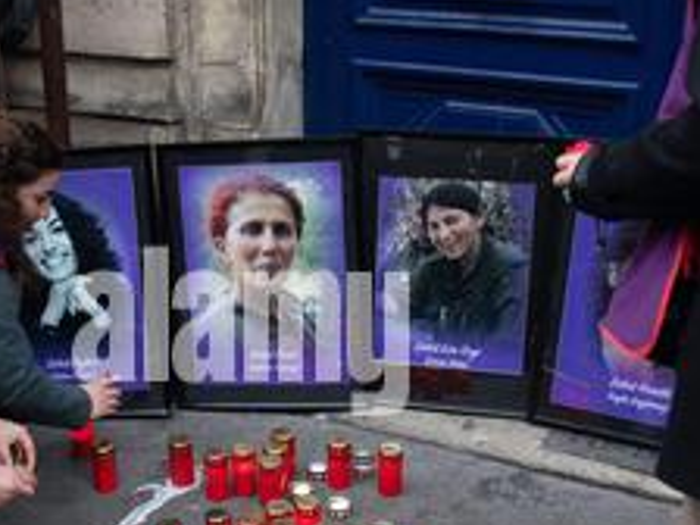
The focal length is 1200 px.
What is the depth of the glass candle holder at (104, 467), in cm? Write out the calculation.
Opposite edges: (103, 441), (106, 494)
Physical span ≈ 16.4 cm
Apparent span = √((106 - 103)² + (494 - 441)²) = 53 px
Depth = focal length · physical span / apparent span = 1200 · 16.4 / 53 = 371.3 cm
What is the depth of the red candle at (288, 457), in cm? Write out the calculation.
Opposite edges: (273, 428), (296, 478)
Physical span ≈ 16.9 cm
Apparent span = √((296 - 273)² + (478 - 428)²) = 55 px
Depth = focal length · physical span / apparent span = 1200 · 16.9 / 55 = 368.7 cm
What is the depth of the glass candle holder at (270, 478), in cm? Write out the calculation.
Opposite edges: (265, 451), (265, 504)
Physical span ≈ 16.0 cm
Apparent span = 504 - 451 = 53 px
Depth = focal length · physical span / apparent span = 1200 · 16.0 / 53 = 362.3 cm
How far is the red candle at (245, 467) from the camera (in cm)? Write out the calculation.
Opposite edges: (244, 444), (244, 497)
Physical span ≈ 16.1 cm
Apparent span = 497 - 444 = 53 px
Depth = focal length · physical span / apparent span = 1200 · 16.1 / 53 = 364.5 cm
